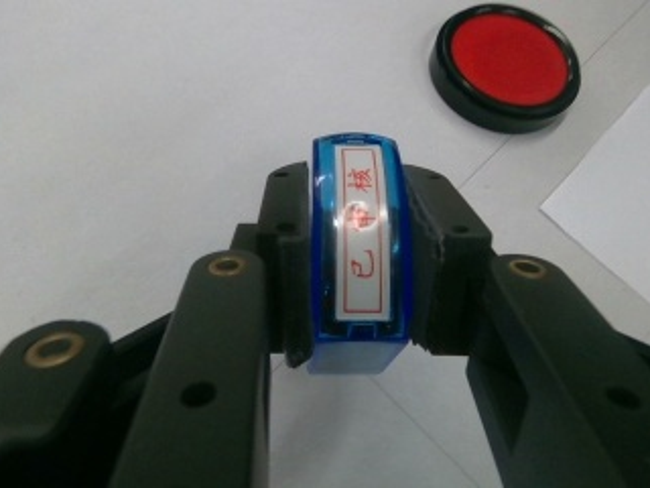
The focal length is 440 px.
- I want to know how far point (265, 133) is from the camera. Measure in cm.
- ~18.7 centimeters
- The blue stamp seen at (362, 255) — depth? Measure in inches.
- ~3.9 inches
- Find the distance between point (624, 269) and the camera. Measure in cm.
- ~17.9 centimeters
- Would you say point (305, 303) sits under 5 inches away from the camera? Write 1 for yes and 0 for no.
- 1
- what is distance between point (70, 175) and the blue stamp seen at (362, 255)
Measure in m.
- ~0.133 meters
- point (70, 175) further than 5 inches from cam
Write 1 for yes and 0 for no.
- 1
